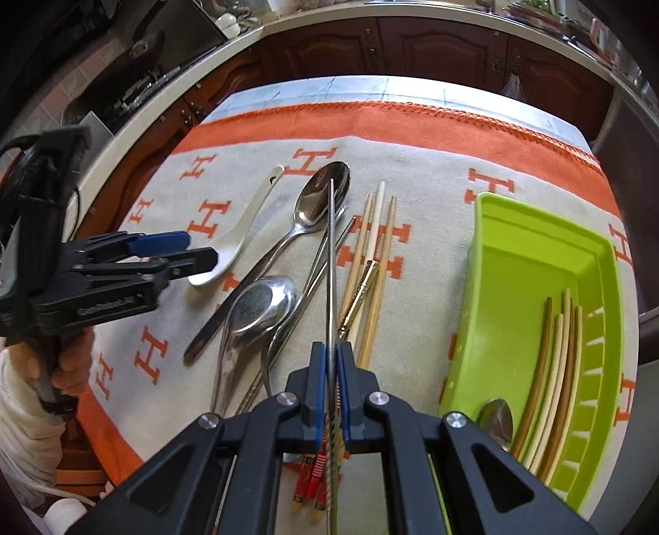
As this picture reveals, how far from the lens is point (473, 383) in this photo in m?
0.13

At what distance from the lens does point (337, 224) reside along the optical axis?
192 millimetres

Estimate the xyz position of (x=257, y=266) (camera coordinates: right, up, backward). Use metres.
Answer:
(-0.057, 0.014, -0.191)

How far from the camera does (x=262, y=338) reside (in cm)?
16.2

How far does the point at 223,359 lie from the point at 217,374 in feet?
0.06

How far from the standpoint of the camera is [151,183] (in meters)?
0.32

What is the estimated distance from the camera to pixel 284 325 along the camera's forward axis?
0.520 feet

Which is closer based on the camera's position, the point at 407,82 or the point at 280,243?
the point at 280,243

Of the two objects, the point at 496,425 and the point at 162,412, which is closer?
the point at 496,425

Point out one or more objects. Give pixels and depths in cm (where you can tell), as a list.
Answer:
- thin metal chopstick (332, 254)
- spoon (496, 420): 10.2 cm
- green tray (518, 296): 13.8 cm

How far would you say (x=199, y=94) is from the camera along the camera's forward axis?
411 millimetres

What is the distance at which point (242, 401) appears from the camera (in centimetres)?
15.2

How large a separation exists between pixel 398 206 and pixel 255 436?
0.591 feet

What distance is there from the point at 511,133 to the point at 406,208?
189 millimetres

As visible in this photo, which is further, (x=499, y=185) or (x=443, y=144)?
(x=443, y=144)

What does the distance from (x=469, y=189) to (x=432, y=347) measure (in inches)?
5.35

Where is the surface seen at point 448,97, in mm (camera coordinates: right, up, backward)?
(159, 251, -243)

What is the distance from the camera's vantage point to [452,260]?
0.16 meters
